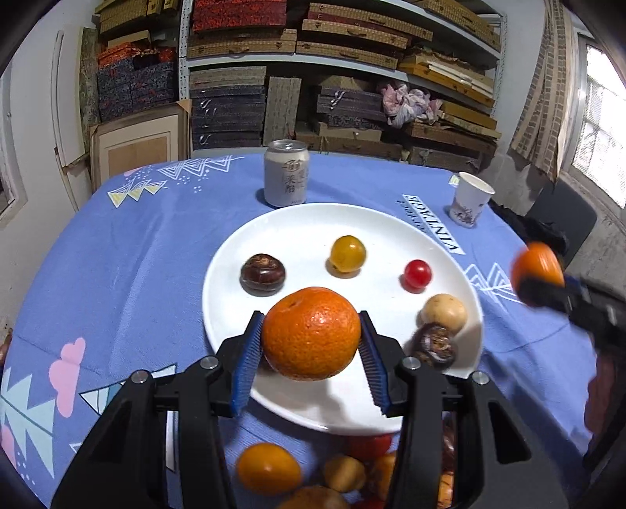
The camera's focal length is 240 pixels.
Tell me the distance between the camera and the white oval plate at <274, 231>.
approx. 26.9 cm

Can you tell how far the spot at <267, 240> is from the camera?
approx. 26.1 cm

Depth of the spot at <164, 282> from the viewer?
approx. 22.3 cm

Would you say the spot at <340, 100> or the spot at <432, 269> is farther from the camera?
the spot at <340, 100>

